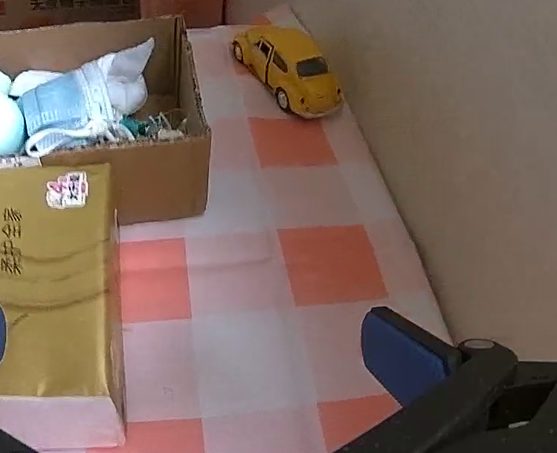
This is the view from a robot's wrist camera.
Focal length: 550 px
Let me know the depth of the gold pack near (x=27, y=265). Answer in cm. 22.3cm
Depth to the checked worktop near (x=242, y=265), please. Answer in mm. 315mm
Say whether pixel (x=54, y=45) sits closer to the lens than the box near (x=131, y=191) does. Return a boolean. false
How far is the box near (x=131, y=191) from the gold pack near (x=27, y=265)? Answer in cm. 9.1cm
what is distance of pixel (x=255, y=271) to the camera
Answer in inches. 12.4in
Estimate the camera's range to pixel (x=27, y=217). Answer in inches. 9.5in
